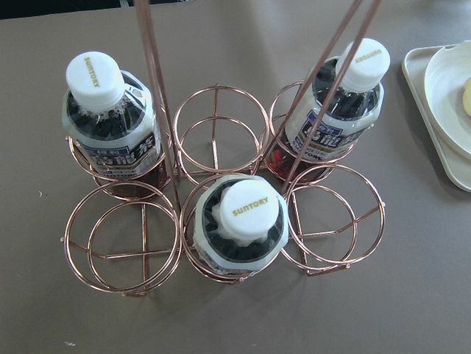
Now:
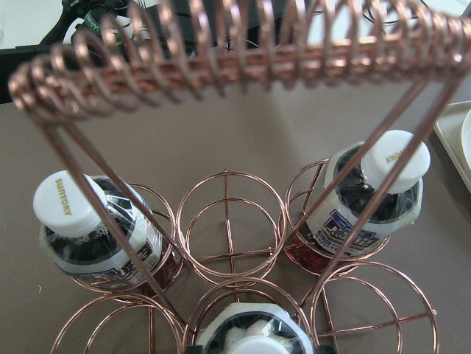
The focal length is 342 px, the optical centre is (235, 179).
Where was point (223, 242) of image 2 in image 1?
[209, 159]
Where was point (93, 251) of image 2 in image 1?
[111, 128]
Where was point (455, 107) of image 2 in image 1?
[423, 51]
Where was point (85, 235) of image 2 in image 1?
[105, 112]
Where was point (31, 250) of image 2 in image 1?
[29, 160]
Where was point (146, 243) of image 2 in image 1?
[153, 131]
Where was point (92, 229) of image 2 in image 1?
[113, 106]
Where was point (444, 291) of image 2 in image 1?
[396, 206]
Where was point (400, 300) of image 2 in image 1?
[359, 212]
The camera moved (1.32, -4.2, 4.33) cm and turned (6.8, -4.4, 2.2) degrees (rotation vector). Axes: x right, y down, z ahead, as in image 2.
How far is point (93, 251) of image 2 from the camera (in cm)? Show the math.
Same point in image 1: (111, 128)
Lens distortion: small
Without the rotation = (111, 128) rotated by (-6.8, 4.4, -2.2) degrees = (140, 174)
Shift in y = 174 − 251 = -77 px
Pixels from centre = 174 − 179 = -5 px
Depth = (focal length × move down − pixels from centre × move ahead) / shift = (342 × (-4.2) − (-5) × 4.33) / (-77) = (-1436.4 − (-21.65)) / (-77) = -1414.75 / (-77) = 18.4 cm
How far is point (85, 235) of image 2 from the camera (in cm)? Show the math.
Same point in image 1: (105, 112)
Lens distortion: small
Without the rotation = (105, 112) rotated by (-6.8, 4.4, -2.2) degrees = (134, 159)
Shift in y = 159 − 235 = -76 px
Pixels from centre = 159 − 179 = -20 px
Depth = (focal length × move down − pixels from centre × move ahead) / shift = (342 × (-4.2) − (-20) × 4.33) / (-76) = (-1436.4 − (-86.6)) / (-76) = -1349.8 / (-76) = 17.8 cm
